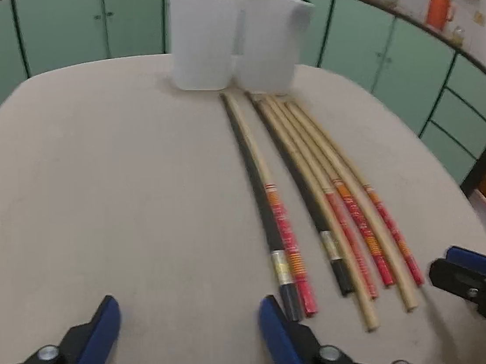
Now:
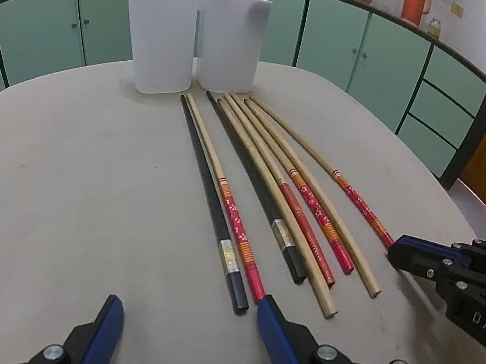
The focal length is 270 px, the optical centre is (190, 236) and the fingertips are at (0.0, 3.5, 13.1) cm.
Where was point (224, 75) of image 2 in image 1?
[263, 75]
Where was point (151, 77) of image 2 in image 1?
[190, 73]
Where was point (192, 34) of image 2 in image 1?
[233, 32]
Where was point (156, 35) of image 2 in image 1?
[197, 31]
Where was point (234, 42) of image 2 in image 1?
[274, 43]
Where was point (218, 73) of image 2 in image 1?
[257, 73]
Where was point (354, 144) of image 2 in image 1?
[389, 154]
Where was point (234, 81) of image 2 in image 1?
[271, 82]
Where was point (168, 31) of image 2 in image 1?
[209, 27]
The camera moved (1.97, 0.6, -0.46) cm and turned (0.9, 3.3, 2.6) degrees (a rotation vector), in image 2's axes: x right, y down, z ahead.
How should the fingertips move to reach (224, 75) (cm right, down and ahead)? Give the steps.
Same point in image 1: (263, 75)
Lens distortion: too large to triangulate
Depth ≈ 26.4 cm
Right of the camera ≈ 3.8 cm
Down from the camera ≈ -18.2 cm
Offset = (right, down, depth) - fingertips = (3.8, -18.2, 26.4) - (0.0, 3.5, 13.1) = (3.8, -21.7, 13.3) cm
Would the fingertips close on that exact spot? no
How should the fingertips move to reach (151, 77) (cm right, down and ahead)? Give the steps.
Same point in image 1: (190, 73)
Lens distortion: too large to triangulate
Depth ≈ 25.5 cm
Right of the camera ≈ -4.3 cm
Down from the camera ≈ -17.3 cm
Offset = (right, down, depth) - fingertips = (-4.3, -17.3, 25.5) - (0.0, 3.5, 13.1) = (-4.3, -20.8, 12.4) cm
Would the fingertips close on that exact spot? no
